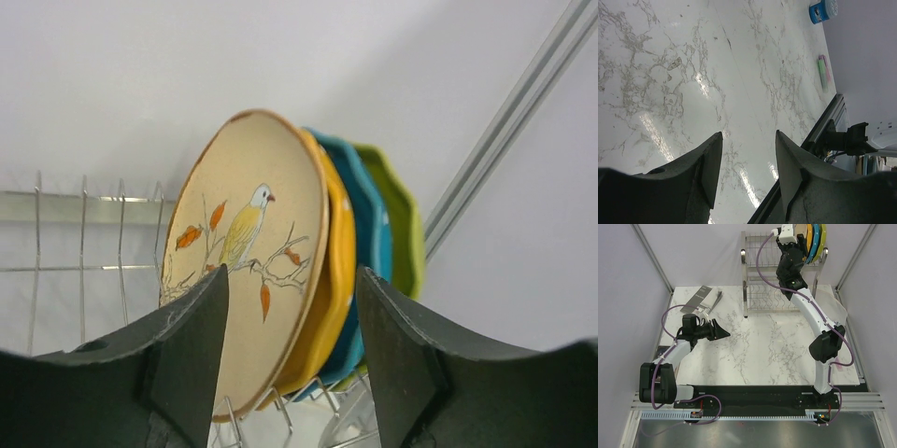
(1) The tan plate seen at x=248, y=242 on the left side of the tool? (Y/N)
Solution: Y
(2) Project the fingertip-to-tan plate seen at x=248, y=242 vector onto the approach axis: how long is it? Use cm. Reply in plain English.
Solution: 6.2 centimetres more.
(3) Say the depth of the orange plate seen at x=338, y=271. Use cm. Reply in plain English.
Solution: Maybe 18.5 centimetres.
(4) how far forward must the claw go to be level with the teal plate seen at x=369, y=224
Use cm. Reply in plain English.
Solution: About 5.5 centimetres, forward only.
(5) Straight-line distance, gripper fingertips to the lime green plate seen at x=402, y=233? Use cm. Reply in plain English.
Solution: Something like 10.3 centimetres.
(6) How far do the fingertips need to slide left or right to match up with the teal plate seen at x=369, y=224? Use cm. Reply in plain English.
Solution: Something like 4.4 centimetres right.
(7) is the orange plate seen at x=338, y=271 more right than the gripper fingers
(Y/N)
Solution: Y
